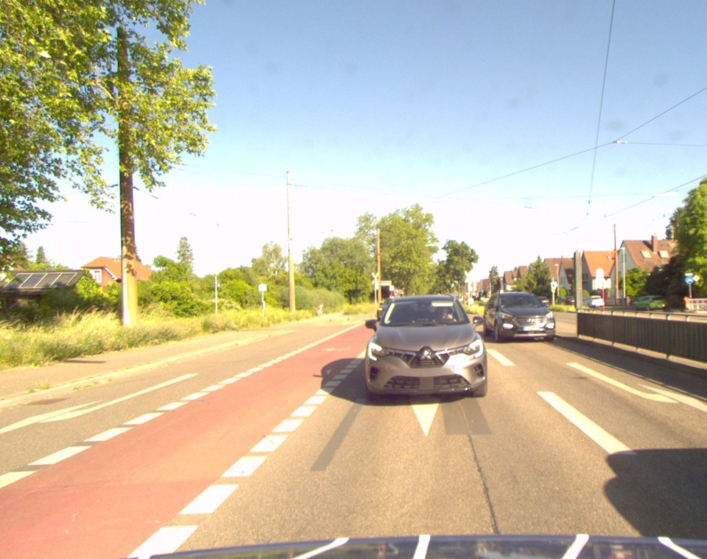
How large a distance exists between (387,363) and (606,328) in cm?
866

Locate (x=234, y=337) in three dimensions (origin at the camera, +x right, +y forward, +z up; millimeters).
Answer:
(-4703, 20297, -2456)

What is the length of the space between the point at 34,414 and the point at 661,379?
1078cm

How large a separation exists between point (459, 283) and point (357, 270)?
18.7 metres

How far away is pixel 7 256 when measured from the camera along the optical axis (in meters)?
14.5

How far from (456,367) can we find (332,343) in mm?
11419

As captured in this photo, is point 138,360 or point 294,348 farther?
point 294,348

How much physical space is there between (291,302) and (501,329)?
2138 cm

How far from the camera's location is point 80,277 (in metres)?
36.0

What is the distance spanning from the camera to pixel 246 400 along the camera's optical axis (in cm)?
826

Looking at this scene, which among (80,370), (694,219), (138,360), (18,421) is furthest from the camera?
(694,219)

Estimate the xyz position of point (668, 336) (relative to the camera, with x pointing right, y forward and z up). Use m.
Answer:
(6.54, 8.68, -1.18)

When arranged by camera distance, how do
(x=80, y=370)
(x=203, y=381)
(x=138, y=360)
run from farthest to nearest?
(x=138, y=360) > (x=80, y=370) > (x=203, y=381)

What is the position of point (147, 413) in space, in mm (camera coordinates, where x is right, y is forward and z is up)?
(-3076, 7743, -2097)

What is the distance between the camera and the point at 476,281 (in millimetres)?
49250

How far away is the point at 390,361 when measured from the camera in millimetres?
6348

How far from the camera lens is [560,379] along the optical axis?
8.45 meters

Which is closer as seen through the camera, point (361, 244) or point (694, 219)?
point (694, 219)

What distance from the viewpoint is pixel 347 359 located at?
42.3ft

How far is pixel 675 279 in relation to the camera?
41.2 meters

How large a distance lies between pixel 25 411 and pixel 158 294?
20336 millimetres

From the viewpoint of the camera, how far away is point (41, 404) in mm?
8873
